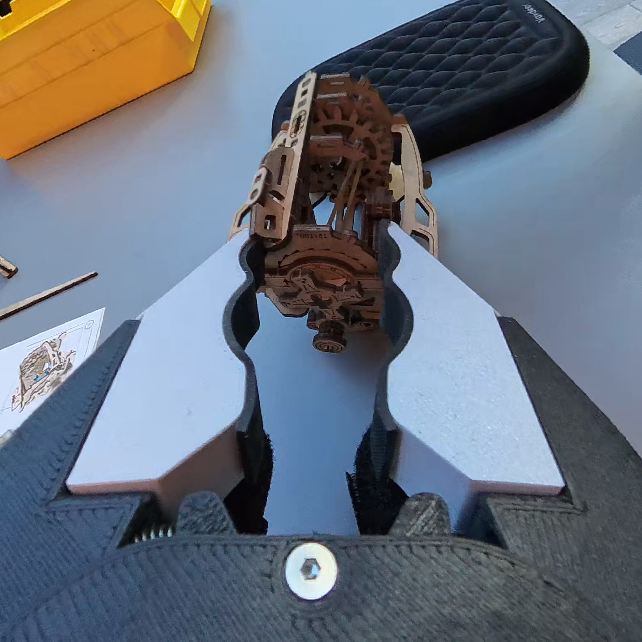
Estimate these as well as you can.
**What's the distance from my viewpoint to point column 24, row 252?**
Estimated at 35.5 centimetres.

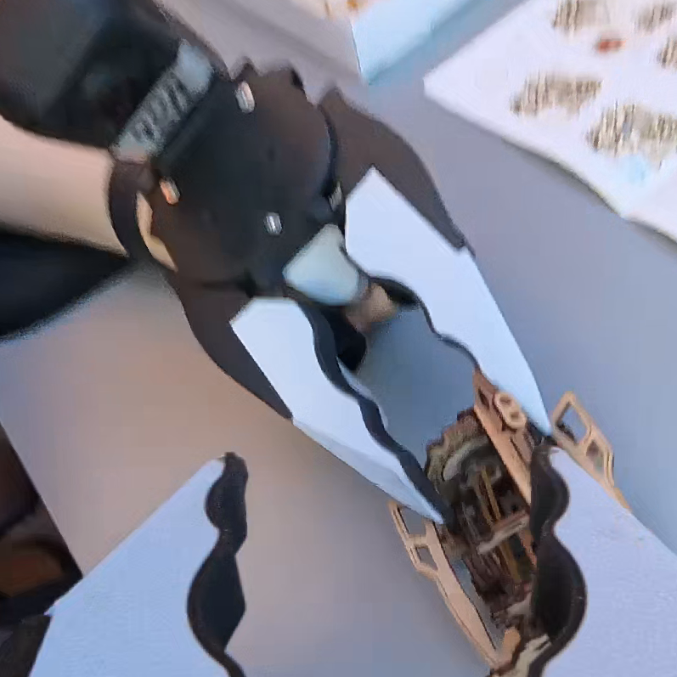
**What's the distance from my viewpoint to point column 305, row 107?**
Estimated at 25.5 centimetres.

